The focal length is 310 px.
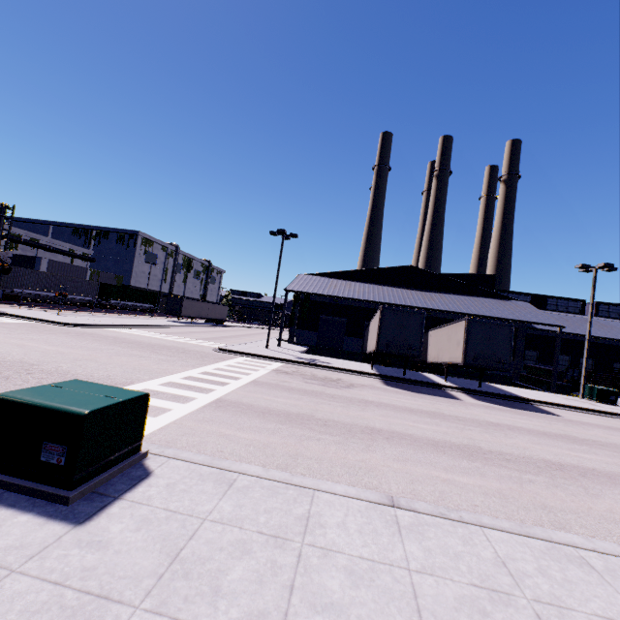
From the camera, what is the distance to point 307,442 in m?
7.61

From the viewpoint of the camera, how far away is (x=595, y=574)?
3926 millimetres

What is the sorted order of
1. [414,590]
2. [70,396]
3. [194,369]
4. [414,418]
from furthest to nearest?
[194,369], [414,418], [70,396], [414,590]

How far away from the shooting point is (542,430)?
12.4m

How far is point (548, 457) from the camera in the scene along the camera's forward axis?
29.9 ft

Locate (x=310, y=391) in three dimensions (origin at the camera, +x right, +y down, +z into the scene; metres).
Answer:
(0.02, 3.49, 13.23)

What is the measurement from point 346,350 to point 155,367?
76.6ft

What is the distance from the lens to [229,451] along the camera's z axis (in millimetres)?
6465

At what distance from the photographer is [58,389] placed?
182 inches

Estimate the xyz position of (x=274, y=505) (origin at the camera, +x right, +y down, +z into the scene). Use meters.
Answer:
(-0.50, 2.78, 4.41)

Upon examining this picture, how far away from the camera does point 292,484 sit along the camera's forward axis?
5016 mm

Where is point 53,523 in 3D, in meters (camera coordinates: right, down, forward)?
(-2.87, 2.39, 3.47)

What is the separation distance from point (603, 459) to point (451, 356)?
10.3m

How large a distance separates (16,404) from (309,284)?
2809 cm

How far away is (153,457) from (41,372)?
8.04 metres

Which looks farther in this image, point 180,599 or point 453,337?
point 453,337

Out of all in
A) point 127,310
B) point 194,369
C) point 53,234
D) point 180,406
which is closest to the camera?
point 180,406

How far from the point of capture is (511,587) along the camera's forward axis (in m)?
3.51

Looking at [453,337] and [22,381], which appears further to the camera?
[453,337]

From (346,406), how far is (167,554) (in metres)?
8.92

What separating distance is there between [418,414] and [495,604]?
9.15m

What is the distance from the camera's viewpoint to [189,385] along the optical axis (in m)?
11.4

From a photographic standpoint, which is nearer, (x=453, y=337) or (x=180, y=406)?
(x=180, y=406)
